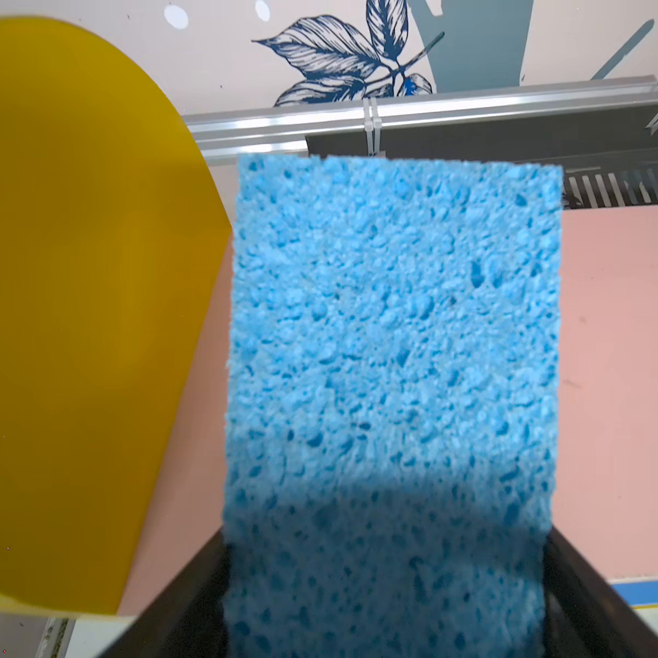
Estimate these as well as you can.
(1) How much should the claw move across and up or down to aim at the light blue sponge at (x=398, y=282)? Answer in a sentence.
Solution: Move 0.1 in to the right and 2.3 in up.
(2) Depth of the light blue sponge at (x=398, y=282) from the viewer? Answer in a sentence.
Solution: It's roughly 3.1 in from the lens.
